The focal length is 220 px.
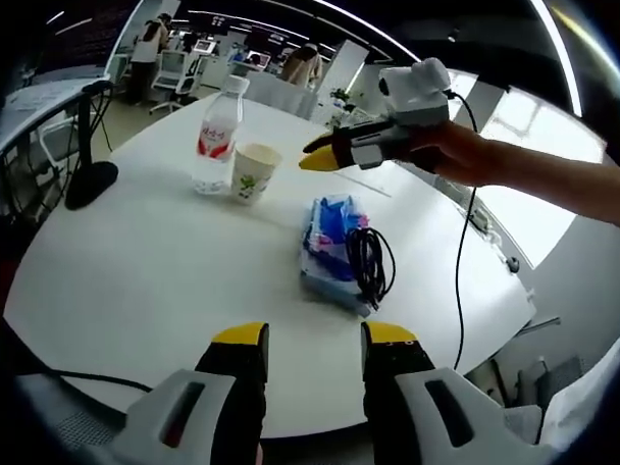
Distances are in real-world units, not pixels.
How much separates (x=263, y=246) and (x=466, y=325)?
1.445 ft

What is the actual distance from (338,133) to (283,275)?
186mm

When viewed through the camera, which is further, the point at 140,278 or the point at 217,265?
the point at 217,265

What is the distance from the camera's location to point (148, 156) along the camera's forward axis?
11.43 inches

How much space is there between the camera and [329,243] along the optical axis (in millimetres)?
304

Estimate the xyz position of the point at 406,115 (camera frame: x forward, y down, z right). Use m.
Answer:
(0.179, -0.118, 0.096)

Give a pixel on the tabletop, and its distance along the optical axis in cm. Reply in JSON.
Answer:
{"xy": [136, 262], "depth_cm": 17.1}

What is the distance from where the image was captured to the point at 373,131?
0.739 ft

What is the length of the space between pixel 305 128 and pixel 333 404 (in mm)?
929

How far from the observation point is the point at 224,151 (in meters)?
0.255

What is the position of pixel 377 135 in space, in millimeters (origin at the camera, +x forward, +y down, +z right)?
(204, -103, 71)

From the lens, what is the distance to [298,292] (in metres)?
0.247

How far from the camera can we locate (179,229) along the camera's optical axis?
0.755 feet

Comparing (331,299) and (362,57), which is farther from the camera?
(362,57)

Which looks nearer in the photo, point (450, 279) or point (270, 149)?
point (270, 149)

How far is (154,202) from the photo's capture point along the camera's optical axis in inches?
9.29

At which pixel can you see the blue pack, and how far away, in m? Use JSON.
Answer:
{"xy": [329, 250], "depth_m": 0.292}

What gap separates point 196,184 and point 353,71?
5.861 meters

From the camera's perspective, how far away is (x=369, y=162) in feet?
0.703
